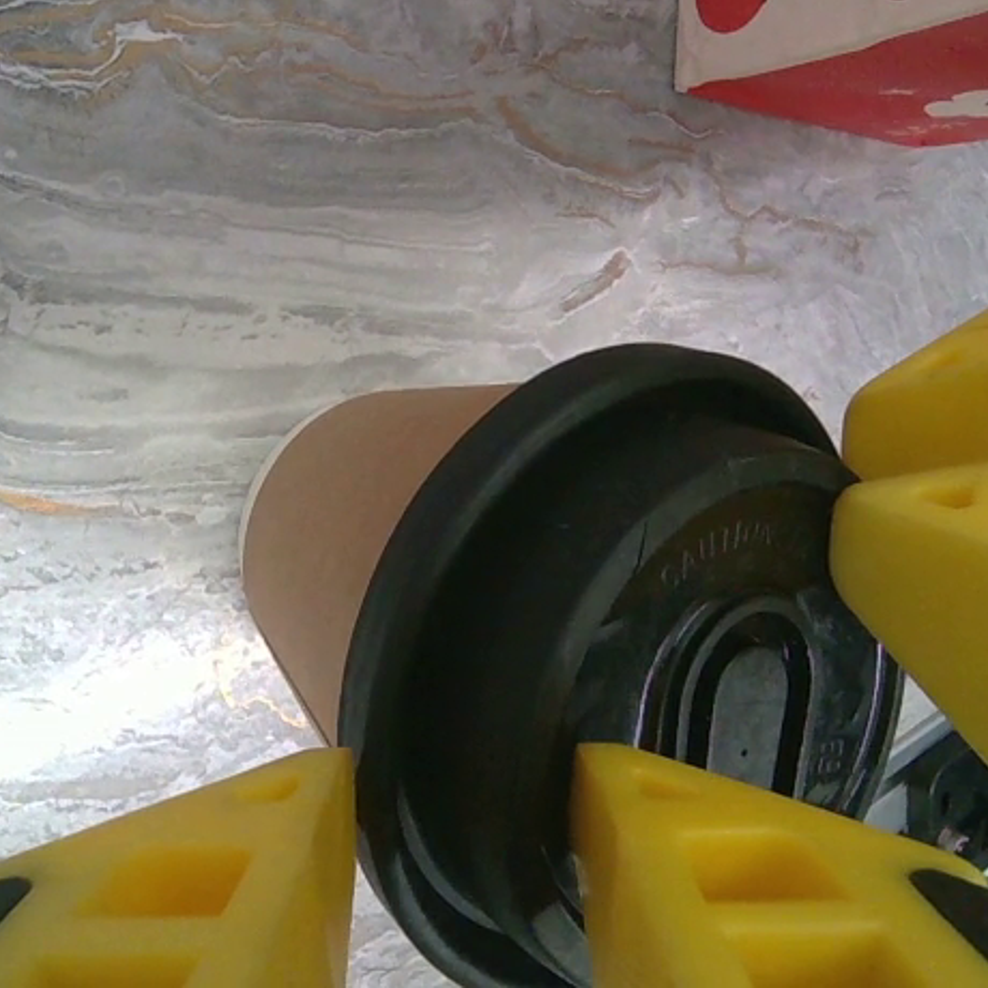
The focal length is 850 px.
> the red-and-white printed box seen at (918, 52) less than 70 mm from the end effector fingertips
nope
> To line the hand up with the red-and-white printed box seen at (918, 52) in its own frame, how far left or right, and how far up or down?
93 mm to the right, 76 mm up
